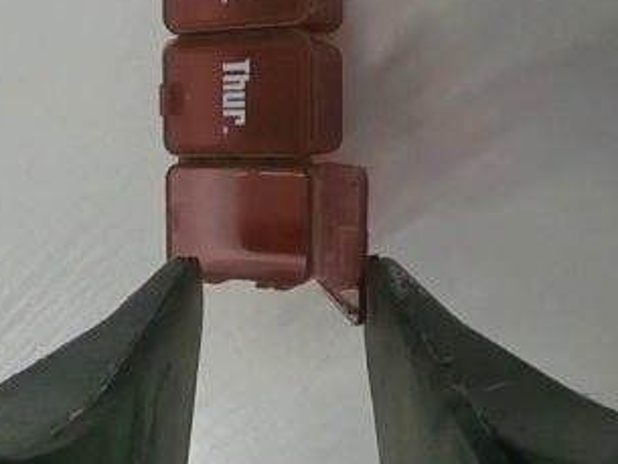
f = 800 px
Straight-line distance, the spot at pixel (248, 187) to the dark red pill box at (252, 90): 2.2 centimetres.
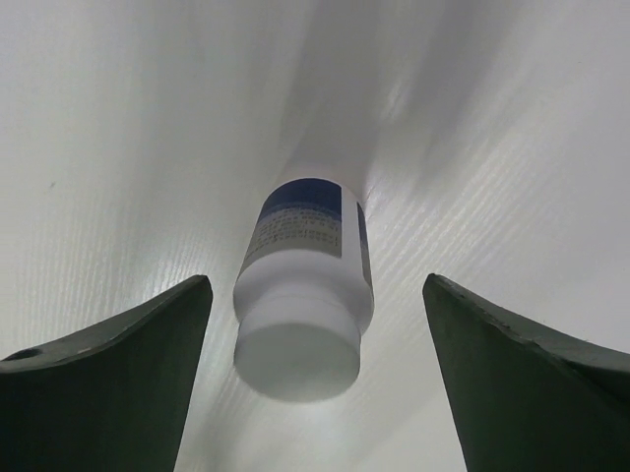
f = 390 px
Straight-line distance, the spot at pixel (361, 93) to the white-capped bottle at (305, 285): 8.5 centimetres.
